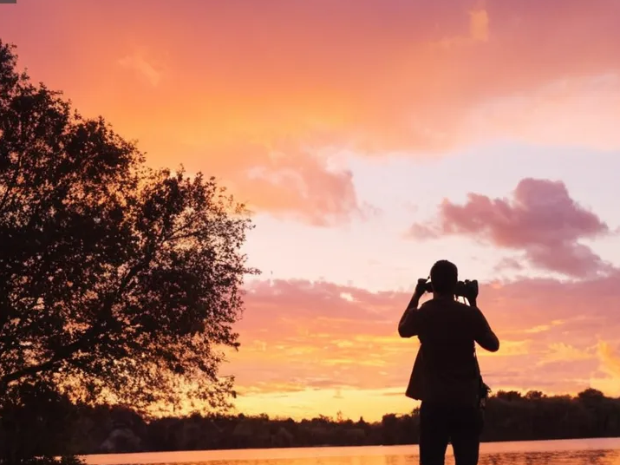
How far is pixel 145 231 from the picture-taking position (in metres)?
30.9

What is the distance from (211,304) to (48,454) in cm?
1021

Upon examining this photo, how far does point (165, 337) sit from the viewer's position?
3002 centimetres

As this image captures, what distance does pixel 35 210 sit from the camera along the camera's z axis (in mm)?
29079

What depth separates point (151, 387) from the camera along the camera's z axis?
30.5 meters

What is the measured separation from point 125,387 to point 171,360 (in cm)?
183

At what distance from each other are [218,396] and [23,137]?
11.4 meters

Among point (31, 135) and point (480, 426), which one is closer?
point (480, 426)

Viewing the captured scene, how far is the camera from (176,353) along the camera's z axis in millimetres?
30604

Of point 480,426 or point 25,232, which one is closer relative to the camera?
point 480,426

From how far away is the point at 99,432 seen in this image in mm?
40582

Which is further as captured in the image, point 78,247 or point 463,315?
point 78,247

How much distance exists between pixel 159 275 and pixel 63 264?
3250 mm

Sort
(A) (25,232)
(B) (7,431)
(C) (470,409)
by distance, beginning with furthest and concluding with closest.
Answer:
1. (B) (7,431)
2. (A) (25,232)
3. (C) (470,409)

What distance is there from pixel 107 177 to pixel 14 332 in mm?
6379

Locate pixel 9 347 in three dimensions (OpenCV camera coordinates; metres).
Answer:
(-9.81, 3.75, 28.53)

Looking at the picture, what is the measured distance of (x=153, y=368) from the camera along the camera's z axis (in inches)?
1206

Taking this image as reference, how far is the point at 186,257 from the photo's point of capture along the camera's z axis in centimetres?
3072

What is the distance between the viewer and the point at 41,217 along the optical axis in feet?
94.1

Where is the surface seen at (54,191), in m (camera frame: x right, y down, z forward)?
(-8.78, -1.41, 30.05)

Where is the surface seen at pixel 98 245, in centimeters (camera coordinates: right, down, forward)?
(-693, 42, 2865)

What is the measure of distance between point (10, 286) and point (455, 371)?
2095 centimetres

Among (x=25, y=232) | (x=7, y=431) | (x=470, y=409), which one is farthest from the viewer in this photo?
(x=7, y=431)
